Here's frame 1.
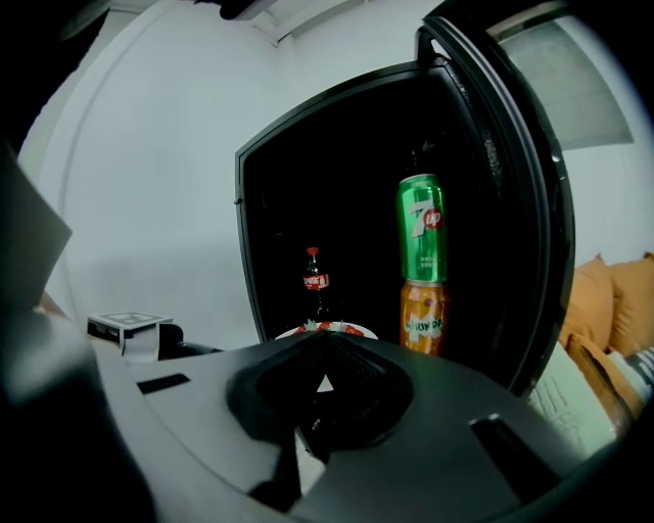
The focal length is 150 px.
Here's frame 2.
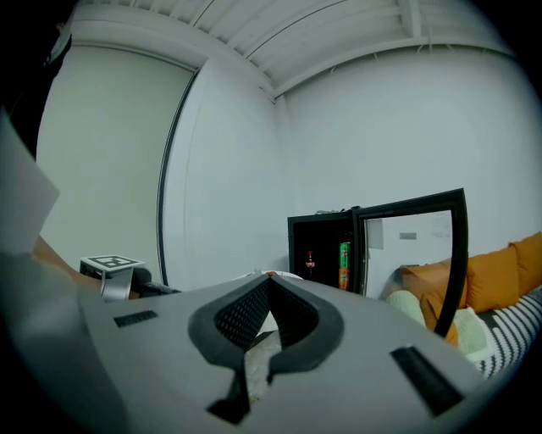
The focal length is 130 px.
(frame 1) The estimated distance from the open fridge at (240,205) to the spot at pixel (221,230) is 0.371 meters.
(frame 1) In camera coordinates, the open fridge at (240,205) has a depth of 0.259 meters.
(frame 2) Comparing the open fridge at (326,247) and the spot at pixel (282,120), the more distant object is the spot at pixel (282,120).
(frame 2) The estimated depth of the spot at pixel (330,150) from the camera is 1.017 meters.
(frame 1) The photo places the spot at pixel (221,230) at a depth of 0.529 meters.
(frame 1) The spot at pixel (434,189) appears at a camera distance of 0.132 meters.
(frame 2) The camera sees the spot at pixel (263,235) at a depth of 1.051 meters.
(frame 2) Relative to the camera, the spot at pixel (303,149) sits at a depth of 1.191 meters.
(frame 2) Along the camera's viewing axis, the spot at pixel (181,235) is 0.620 meters out.
